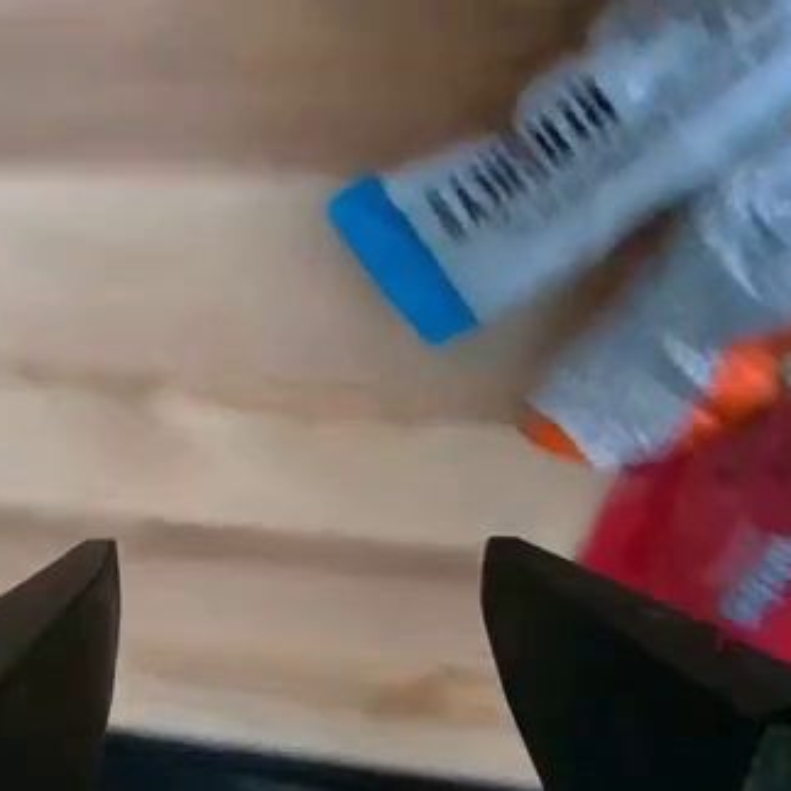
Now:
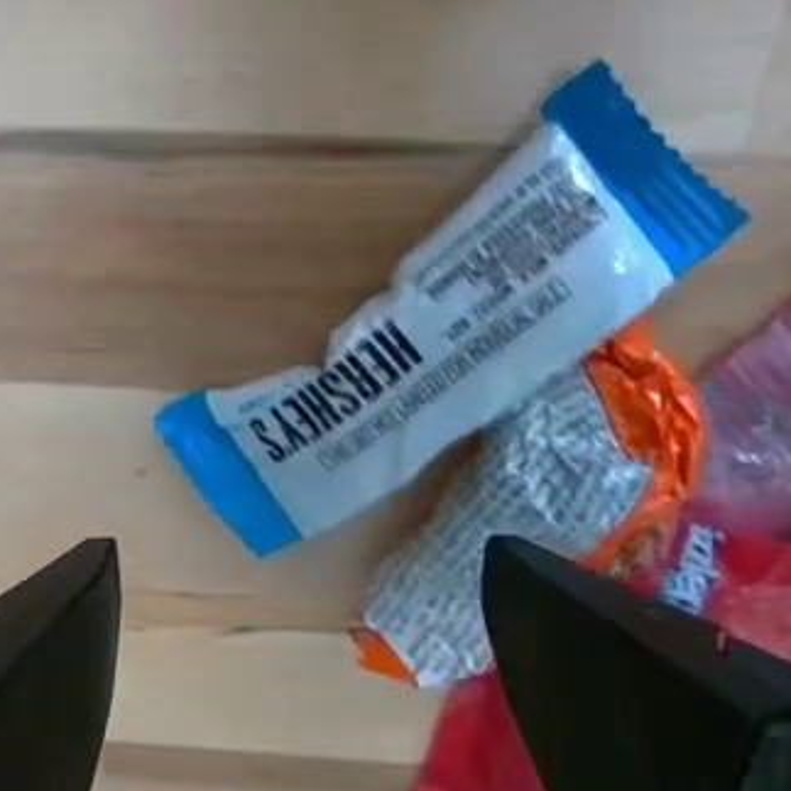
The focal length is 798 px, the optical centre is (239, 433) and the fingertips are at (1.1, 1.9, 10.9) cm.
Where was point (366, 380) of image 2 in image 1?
[558, 149]
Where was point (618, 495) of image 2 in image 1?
out of view
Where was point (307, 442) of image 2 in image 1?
[490, 220]
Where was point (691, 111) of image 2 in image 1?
out of view
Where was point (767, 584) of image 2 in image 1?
out of view
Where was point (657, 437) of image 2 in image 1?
out of view
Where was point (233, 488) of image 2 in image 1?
[408, 274]
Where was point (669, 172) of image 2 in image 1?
out of view
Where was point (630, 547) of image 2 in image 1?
out of view
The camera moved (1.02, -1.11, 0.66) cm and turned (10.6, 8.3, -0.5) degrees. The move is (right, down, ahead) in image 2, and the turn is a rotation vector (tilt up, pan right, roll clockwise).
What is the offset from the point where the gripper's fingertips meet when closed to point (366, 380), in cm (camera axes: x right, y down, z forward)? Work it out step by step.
In image 1: (558, 149)
Lens distortion: small
Corrected for the turn = (558, 149) rotated by (-10.6, -8.3, 0.5) degrees = (421, 318)
Parallax in y = 318 - 380 = -62 px
Pixels from centre = 318 - 433 = -115 px
Depth = (focal length · move down - pixels from centre · move ahead) / parallax = (798 · (-1.11) - (-115) · 0.66) / (-62) = (-885.78 - (-75.9)) / (-62) = -809.88 / (-62) = 13.1 cm
Right of the camera = (x - centre x) · depth / focal length = (366 - 239) · 13.1 / 798 = 2.1 cm
Down from the camera = (y - centre y) · depth / focal length = (380 - 433) · 13.1 / 798 = -0.9 cm
Offset = (right, down, depth) - fingertips = (2.1, -0.9, 13.1) - (1.1, 1.9, 10.9) = (1.0, -2.8, 2.2) cm
Between the fingers? no
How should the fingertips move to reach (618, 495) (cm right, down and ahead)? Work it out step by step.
In image 1: out of view, so can't triangulate
Estimated depth ≈ 12.4 cm
Right of the camera = (x - centre x) · depth / focal length = (618 - 239) · 12.4 / 798 = 5.9 cm
Down from the camera = (y - centre y) · depth / focal length = (495 - 433) · 12.4 / 798 = 1.0 cm
Offset = (right, down, depth) - fingertips = (5.9, 1.0, 12.4) - (1.1, 1.9, 10.9) = (4.8, -0.9, 1.5) cm
Between the fingers? no
